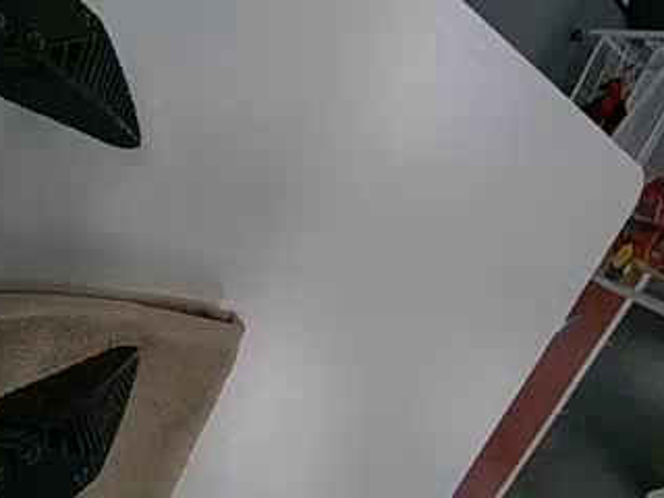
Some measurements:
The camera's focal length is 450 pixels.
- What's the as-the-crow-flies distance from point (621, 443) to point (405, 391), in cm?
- approx. 444.4 centimetres
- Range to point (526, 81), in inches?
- approx. 12.6 inches
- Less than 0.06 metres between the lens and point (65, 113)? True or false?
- false
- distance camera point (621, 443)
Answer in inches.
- approx. 152.1 inches
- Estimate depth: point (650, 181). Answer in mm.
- approx. 1281 millimetres
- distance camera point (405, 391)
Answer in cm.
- approx. 41.2 centimetres
